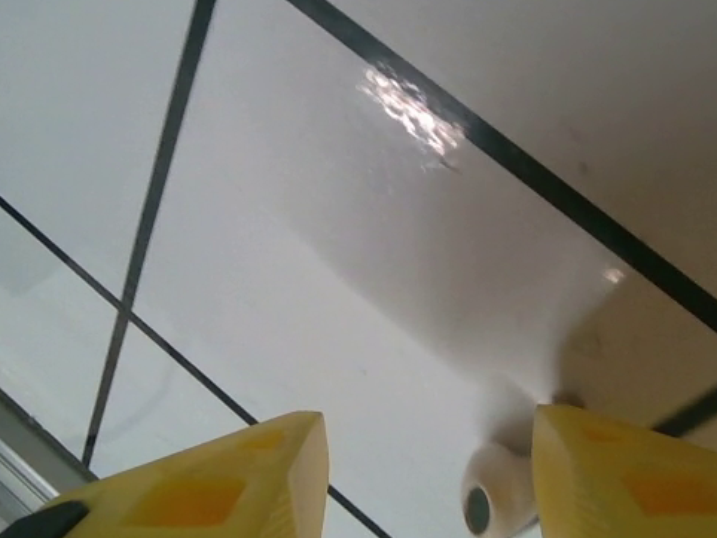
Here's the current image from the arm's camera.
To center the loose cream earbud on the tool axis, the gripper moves 1 centimeter to the right and 2 centimeters down.
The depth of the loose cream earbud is 10 centimeters.
